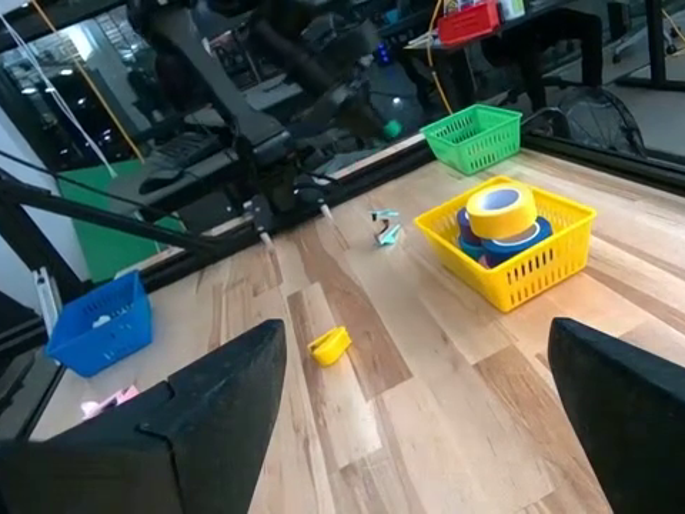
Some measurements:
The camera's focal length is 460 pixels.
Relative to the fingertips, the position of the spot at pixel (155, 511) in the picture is lower.
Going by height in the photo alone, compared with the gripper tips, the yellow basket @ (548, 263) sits higher.
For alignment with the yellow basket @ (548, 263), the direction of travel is right.
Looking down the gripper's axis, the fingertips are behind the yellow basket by 265mm.
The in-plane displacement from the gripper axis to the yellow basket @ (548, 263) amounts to 131mm right and 85mm down.
